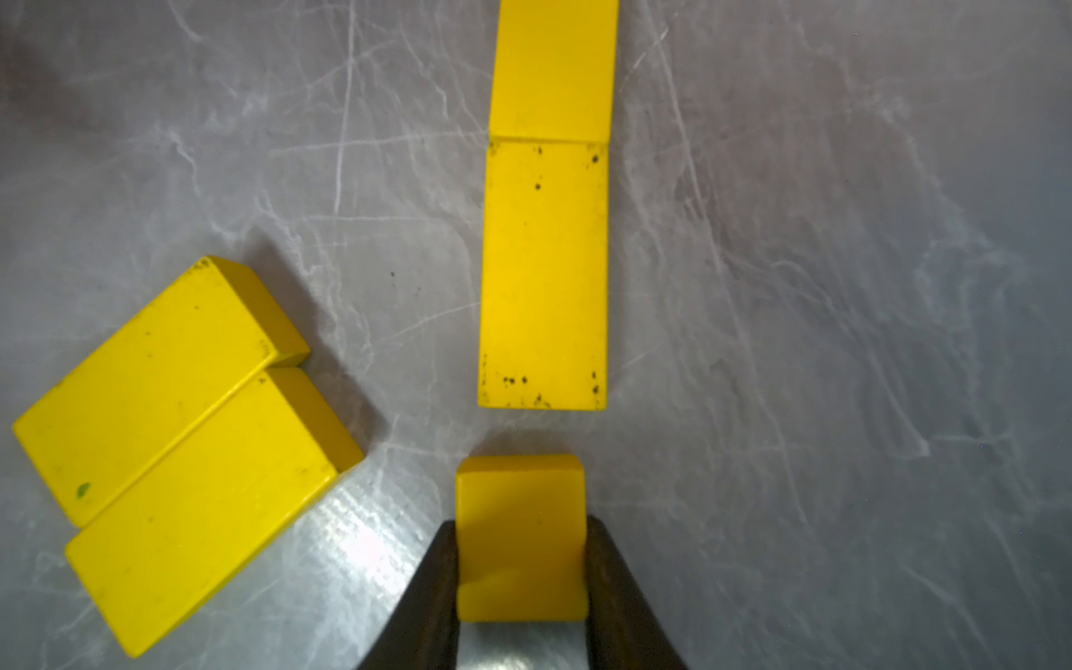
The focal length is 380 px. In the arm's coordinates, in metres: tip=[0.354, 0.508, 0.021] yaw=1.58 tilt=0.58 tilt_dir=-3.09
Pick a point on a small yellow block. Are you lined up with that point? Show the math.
Small yellow block: at (553, 85)
Where the gripper would land: (526, 541)
Offset right in the image ≈ 0.006 m
Offset up in the image ≈ 0.108 m
Image right, in the arm's axes = (cos(yaw), sin(yaw)) = (cos(1.58), sin(1.58)) = (-0.009, 1.000)
Image up, in the arm's axes = (-sin(yaw), cos(yaw)) = (-1.000, -0.009)
Move = offset right × image right + offset up × image up = 0.006 × (-0.009, 1.000) + 0.108 × (-1.000, -0.009) = (-0.108, 0.005) m
Goal = tip + move = (0.354, 0.508) + (-0.108, 0.005) = (0.246, 0.513) m
Length of the move = √((-0.108)² + 0.005²) = 0.108 m
Lined up (within 0.02 m)? 0.108 ≥ 0.02, so no
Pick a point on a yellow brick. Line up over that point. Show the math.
Yellow brick: at (162, 550)
Where the gripper would land: (526, 541)
Offset right in the image ≈ -0.085 m
Offset up in the image ≈ 0.000 m
Image right, in the arm's axes = (cos(yaw), sin(yaw)) = (cos(1.58), sin(1.58)) = (-0.009, 1.000)
Image up, in the arm's axes = (-sin(yaw), cos(yaw)) = (-1.000, -0.009)
Move = offset right × image right + offset up × image up = -0.085 × (-0.009, 1.000) + 0.000 × (-1.000, -0.009) = (0.001, -0.085) m
Goal = tip + move = (0.354, 0.508) + (0.001, -0.085) = (0.355, 0.423) m
Length of the move = √(0.001² + (-0.085)²) = 0.085 m
Lined up already (within 0.02 m)? 0.085 ≥ 0.02, so no
